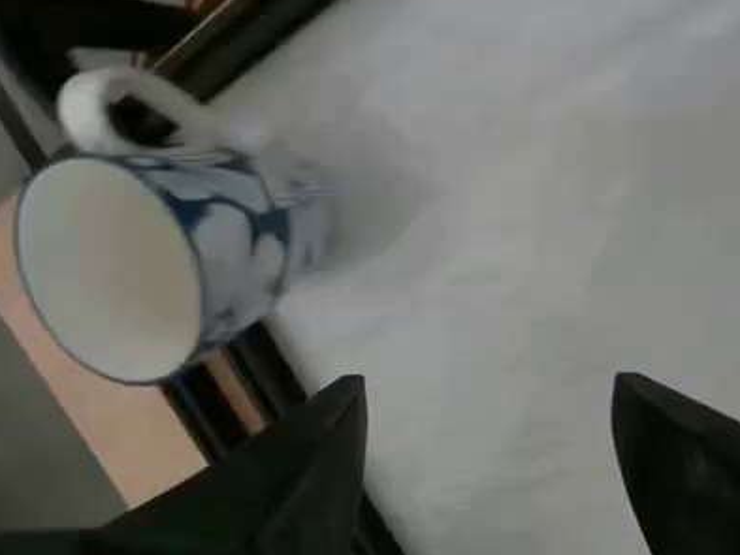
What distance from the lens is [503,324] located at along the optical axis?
0.28 meters

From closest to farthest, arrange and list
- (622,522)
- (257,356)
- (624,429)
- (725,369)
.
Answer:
(624,429) < (725,369) < (622,522) < (257,356)

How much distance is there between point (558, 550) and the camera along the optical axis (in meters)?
0.30

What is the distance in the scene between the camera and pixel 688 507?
0.08m

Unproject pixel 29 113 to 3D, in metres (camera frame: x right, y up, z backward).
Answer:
(-0.790, 0.383, -1.541)

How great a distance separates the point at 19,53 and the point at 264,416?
0.20 m

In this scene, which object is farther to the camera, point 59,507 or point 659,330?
point 59,507

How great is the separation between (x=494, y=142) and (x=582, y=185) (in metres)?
0.04

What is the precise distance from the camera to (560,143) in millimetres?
244

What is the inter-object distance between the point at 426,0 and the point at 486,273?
0.385ft

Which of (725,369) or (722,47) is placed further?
(725,369)

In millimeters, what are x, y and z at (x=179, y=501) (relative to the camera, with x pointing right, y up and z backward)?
(-19, -23, -64)

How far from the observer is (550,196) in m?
0.25

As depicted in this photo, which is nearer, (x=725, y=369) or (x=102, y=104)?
(x=102, y=104)

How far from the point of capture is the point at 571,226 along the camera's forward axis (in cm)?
25.1

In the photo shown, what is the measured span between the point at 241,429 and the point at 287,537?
0.962 ft

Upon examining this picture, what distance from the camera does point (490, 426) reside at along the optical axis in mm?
295

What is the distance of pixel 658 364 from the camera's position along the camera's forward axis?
0.824ft

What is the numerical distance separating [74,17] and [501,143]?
22.2 cm

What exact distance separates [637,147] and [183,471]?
0.31m

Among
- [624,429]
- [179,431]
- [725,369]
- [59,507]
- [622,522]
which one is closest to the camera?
[624,429]

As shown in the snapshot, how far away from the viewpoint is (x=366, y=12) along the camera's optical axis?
0.26 metres

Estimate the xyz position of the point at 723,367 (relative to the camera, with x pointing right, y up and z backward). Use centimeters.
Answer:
(15.0, -3.8, -24.0)
